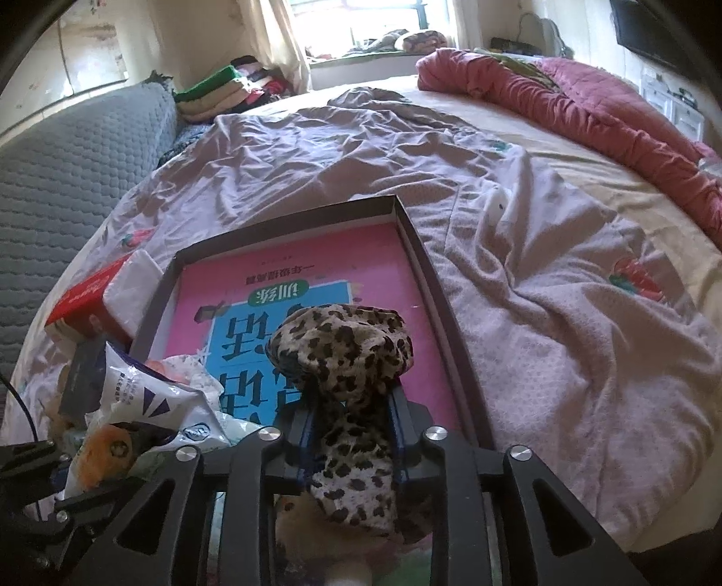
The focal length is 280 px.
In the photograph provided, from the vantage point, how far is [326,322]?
3.98 inches

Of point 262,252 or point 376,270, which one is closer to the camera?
point 376,270

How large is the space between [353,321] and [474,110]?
74.9 centimetres

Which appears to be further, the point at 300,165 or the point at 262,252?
the point at 300,165

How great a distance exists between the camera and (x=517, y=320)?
15.6 cm

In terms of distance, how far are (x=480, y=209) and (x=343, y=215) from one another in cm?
13.0

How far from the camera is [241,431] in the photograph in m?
0.113

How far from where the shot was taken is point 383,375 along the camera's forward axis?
0.321 feet

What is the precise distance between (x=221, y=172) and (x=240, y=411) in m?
0.482

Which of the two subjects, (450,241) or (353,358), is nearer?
(353,358)

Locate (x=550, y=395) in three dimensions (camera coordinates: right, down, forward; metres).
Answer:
(0.098, 0.043, 0.110)

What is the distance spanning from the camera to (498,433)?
0.104m

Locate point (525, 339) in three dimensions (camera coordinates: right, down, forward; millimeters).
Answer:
(102, 19, 145)

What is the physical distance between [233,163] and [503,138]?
528 mm

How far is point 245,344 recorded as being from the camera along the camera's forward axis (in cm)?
18.6

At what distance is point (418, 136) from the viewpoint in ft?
1.319

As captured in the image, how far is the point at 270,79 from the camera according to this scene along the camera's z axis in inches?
64.32
